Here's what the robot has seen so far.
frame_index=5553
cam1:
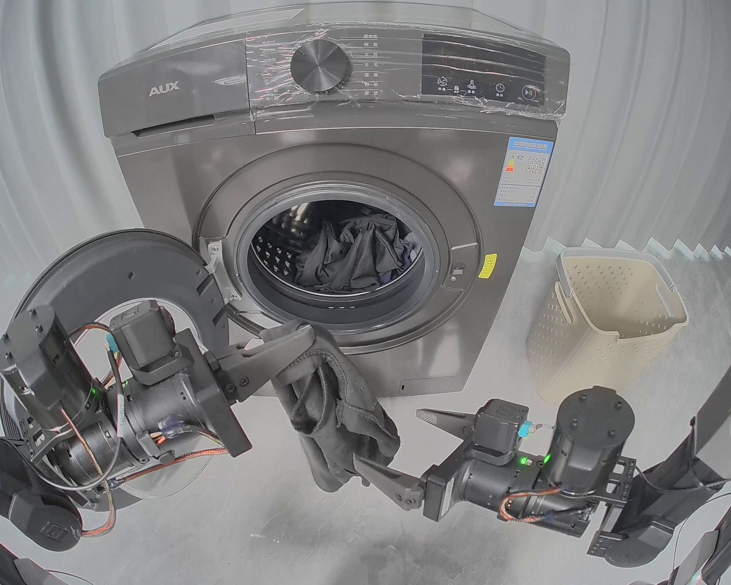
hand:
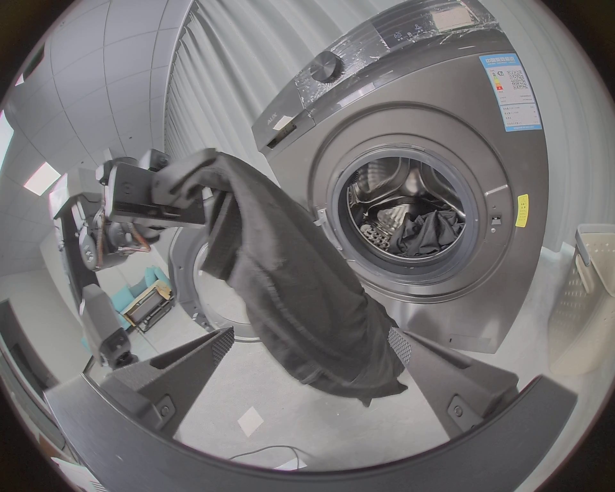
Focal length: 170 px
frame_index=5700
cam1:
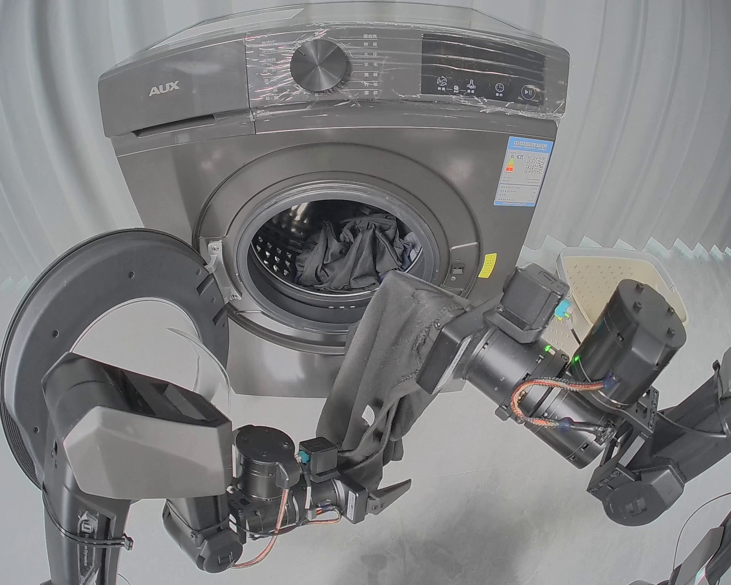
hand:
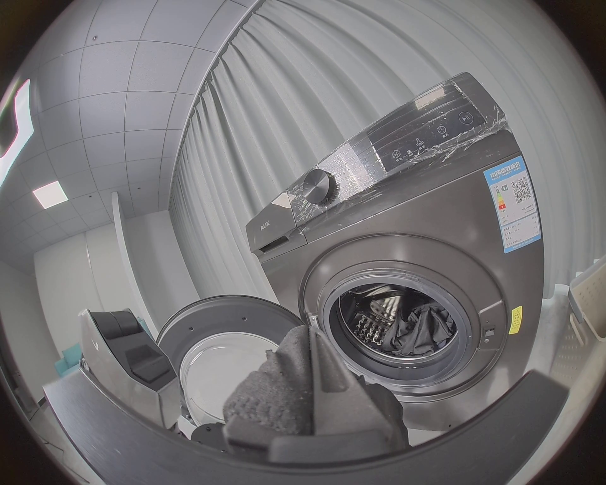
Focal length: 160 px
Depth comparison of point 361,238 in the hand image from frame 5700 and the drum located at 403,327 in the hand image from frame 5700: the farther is the drum located at 403,327 in the hand image from frame 5700.
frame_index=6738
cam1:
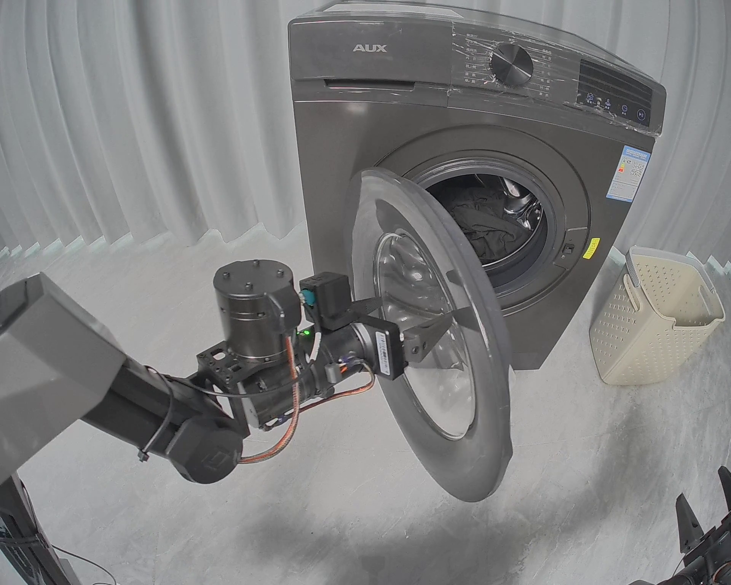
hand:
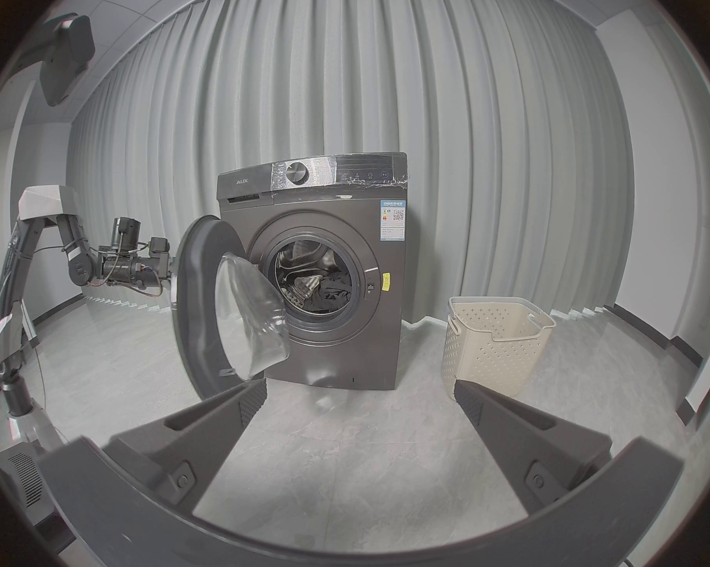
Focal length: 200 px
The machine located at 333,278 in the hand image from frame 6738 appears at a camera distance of 0.79 m.
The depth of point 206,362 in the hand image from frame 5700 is 0.29 m.
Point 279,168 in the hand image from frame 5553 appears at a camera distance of 0.43 m.
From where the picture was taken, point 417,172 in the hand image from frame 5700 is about 0.17 m away.
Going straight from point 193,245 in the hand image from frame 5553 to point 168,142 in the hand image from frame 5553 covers 3.71 m.
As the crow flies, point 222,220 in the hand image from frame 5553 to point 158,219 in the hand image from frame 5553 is 0.08 m.
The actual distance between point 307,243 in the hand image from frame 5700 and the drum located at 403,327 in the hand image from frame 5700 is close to 0.36 m.
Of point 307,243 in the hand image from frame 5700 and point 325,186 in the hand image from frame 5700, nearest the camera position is point 325,186 in the hand image from frame 5700.
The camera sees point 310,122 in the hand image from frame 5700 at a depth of 0.72 m.
